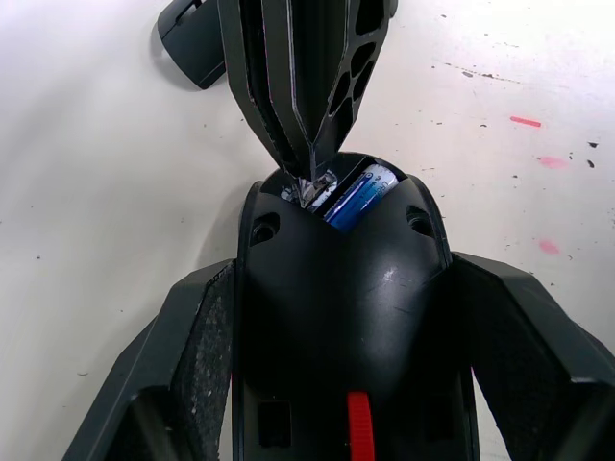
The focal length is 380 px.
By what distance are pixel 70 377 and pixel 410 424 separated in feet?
0.327

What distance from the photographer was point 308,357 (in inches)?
3.15

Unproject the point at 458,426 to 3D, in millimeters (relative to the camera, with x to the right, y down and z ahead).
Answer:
(31, 41, 76)

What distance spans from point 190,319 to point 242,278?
0.030 metres

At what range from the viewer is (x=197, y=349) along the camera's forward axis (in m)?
0.062

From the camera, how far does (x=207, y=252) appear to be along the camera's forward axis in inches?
5.18

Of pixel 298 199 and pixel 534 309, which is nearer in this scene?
pixel 534 309

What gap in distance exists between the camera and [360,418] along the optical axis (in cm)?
7.1

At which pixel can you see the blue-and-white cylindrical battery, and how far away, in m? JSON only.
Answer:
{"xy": [360, 196], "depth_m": 0.108}

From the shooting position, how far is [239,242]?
9.7cm

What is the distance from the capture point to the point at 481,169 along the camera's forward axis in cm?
14.6

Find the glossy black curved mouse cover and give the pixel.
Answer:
(192, 52)

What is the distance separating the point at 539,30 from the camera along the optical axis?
0.184 meters

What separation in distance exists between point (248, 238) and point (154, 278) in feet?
0.166

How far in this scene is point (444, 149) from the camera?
0.497 feet

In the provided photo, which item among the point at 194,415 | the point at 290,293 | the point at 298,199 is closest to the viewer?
the point at 194,415

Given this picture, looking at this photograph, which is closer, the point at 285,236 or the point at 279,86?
the point at 279,86

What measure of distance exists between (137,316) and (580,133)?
0.603 feet

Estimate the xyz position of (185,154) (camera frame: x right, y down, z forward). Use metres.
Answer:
(-0.049, -0.030, 0.152)
